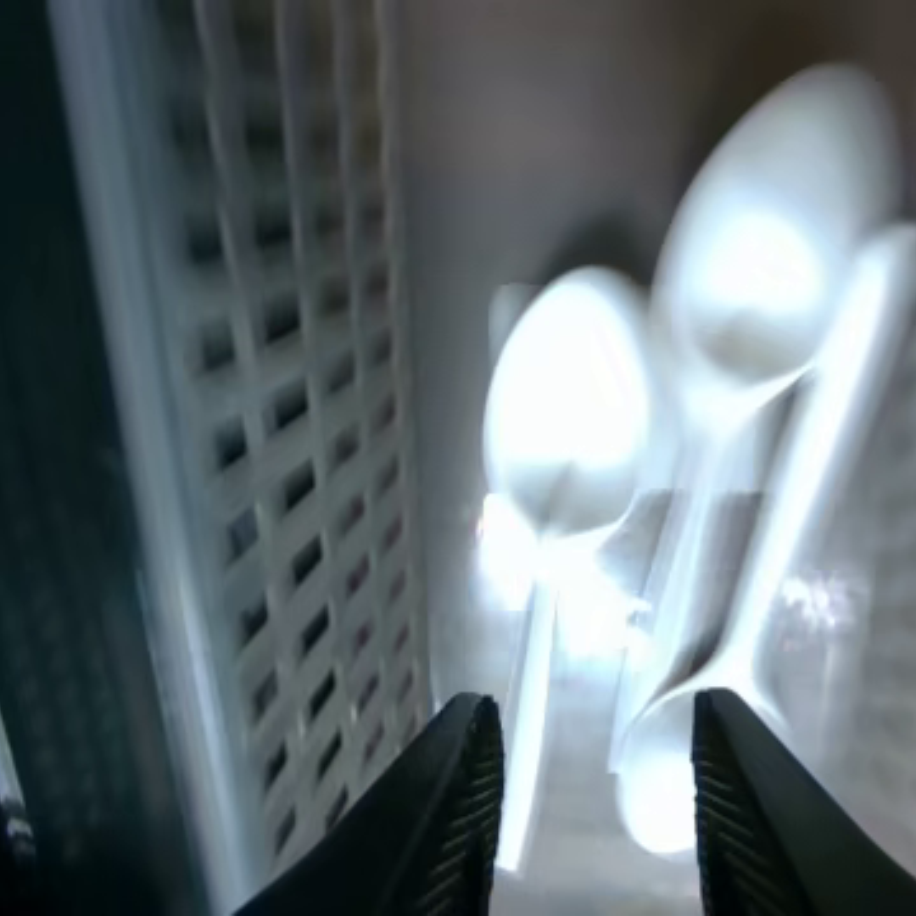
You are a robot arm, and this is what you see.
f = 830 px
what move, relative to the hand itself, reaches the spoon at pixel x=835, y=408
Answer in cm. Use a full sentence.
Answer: The three-part move needed to put the fingertips on the spoon at pixel x=835, y=408 is 5.2 cm to the right, 0.8 cm up and 8.9 cm forward.
